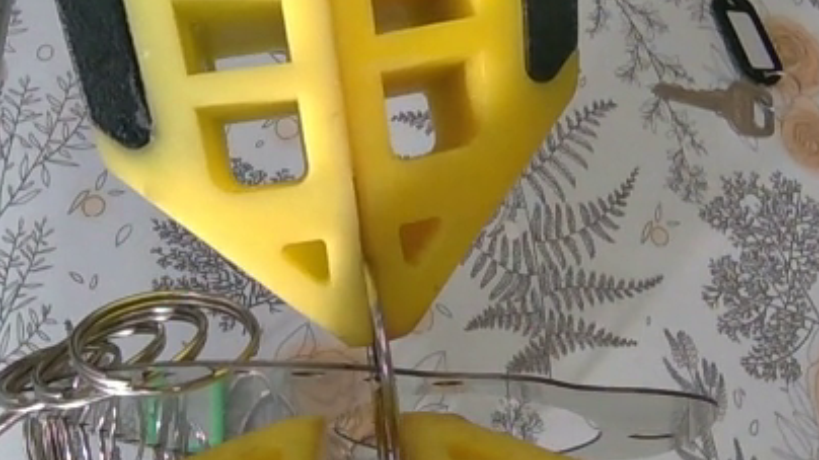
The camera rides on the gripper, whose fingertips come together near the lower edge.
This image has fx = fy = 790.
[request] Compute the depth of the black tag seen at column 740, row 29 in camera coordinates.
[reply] It's roughly 344 mm from the lens.
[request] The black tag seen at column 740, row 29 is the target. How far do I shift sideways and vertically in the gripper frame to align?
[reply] It's 169 mm right and 25 mm down in the gripper's frame.
